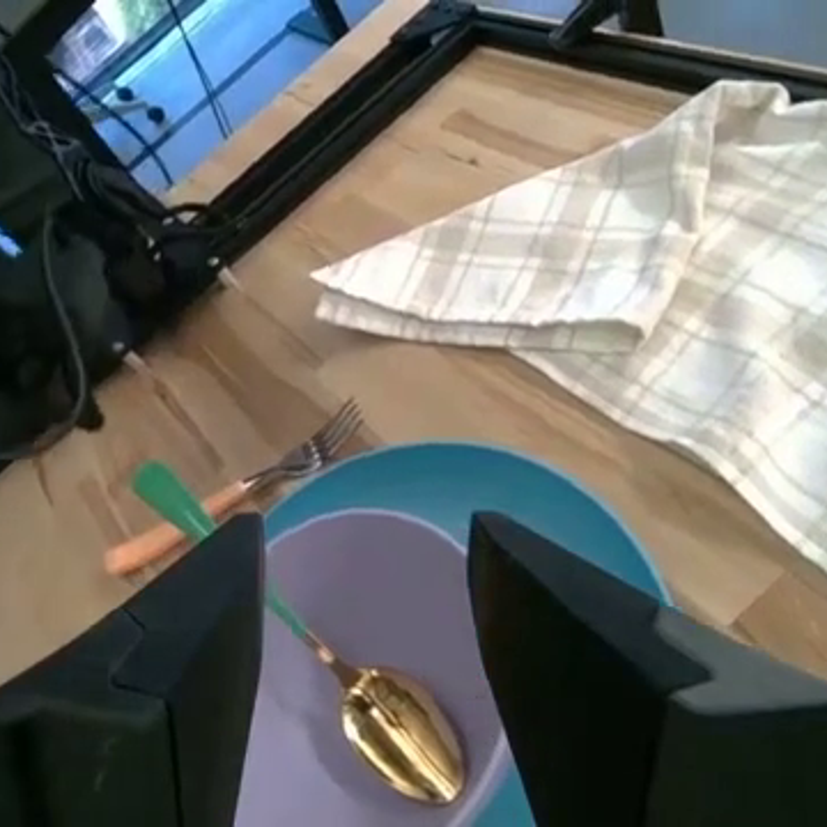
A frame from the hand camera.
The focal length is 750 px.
How should the jaws travel relative to themselves to get to the orange handle near (136,552)?

0.126 metres to the left, 0.210 metres down and 0.344 metres forward

which way to nudge the arm for the checked cloth near (754,274), left or right

right

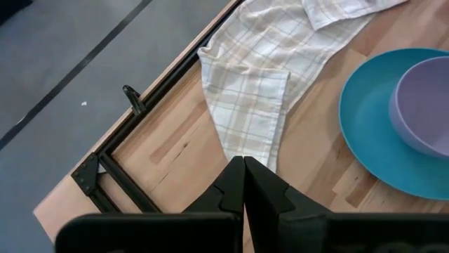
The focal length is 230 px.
How should the jaws travel relative to themselves to get to the plate near (415,172)?

0.288 metres to the right, 0.130 metres down and 0.214 metres forward

